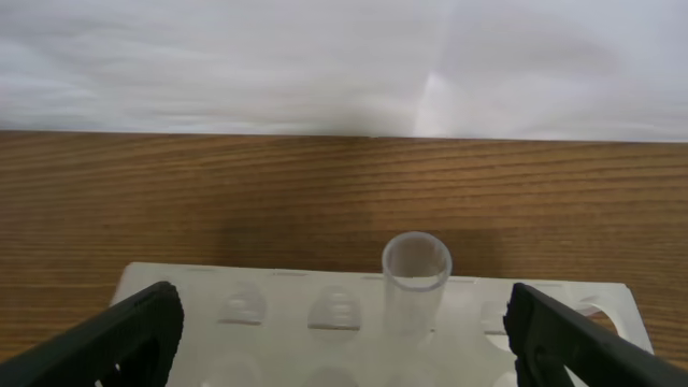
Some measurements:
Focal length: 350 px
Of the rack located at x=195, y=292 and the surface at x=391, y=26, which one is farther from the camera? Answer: The surface at x=391, y=26 lies farther out.
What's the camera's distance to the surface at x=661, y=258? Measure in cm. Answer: Estimated at 22.4 cm.
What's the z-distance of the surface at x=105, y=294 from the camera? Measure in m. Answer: 0.214 m from the camera.
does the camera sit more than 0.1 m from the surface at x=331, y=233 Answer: yes
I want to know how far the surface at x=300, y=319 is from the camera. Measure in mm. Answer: Somewhere near 118 mm.
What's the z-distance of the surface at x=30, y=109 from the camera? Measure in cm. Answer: About 27.0 cm from the camera.
